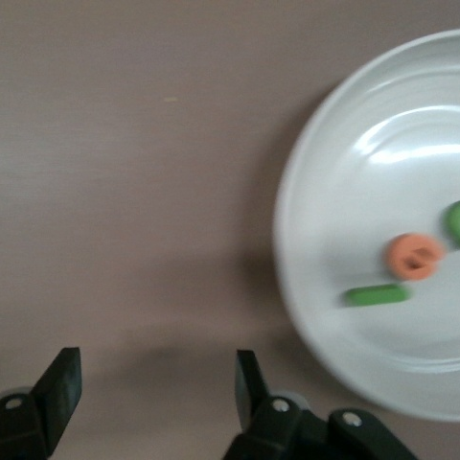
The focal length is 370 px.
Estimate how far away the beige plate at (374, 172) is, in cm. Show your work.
Actual size ~ 17.8 cm
Edge pixels: (380, 56), (380, 403)
Size in the image = 403 - 56 = 347 px
Distance from the camera = focal length * actual size / size in the image = 370 * 17.8 / 347 = 19.0 cm
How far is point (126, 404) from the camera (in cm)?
21.5
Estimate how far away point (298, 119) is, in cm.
20.7
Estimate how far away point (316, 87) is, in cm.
20.6
